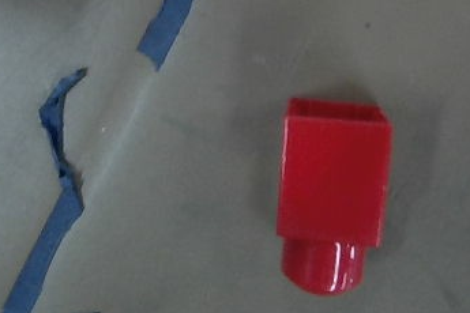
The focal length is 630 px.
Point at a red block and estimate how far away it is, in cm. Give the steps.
Pixel: (335, 142)
Edge pixels: (325, 294), (340, 102)
Size in the image = √((340 − 325)² + (294 − 102)²) = 193 px
True size ≈ 6.0 cm
Depth = focal length × true size ÷ size in the image = 630 × 6.0 ÷ 193 = 19.6 cm
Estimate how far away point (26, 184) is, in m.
0.226
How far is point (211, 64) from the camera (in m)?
0.212
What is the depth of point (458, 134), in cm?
20.9
